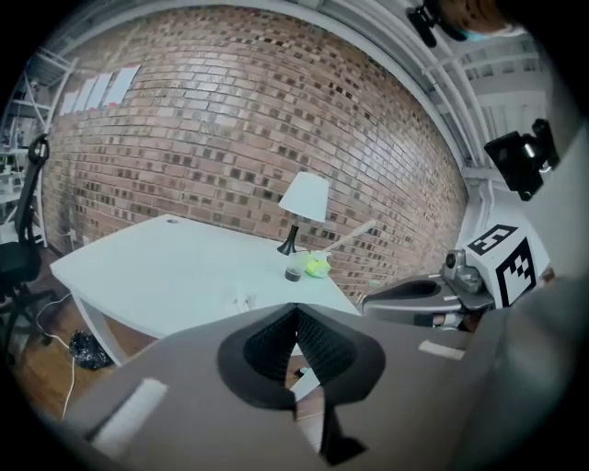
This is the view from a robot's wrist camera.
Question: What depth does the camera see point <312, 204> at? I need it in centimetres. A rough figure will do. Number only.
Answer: 52

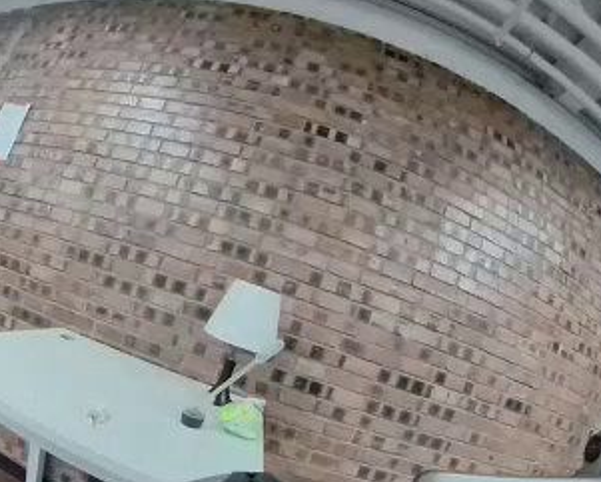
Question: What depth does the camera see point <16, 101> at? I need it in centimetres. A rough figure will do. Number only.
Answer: 109

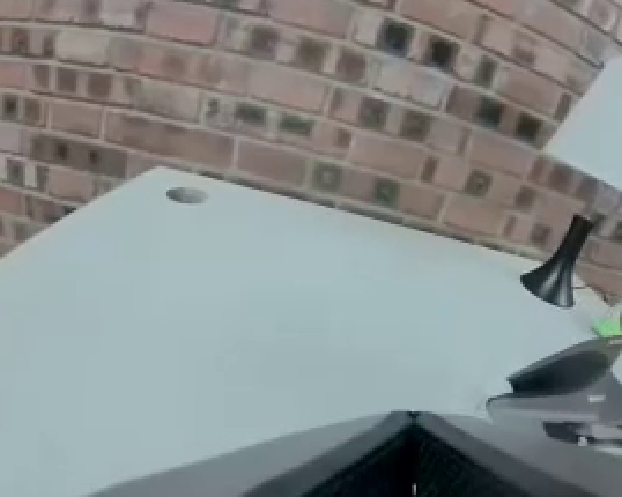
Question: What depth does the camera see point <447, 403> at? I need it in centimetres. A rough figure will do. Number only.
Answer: 24

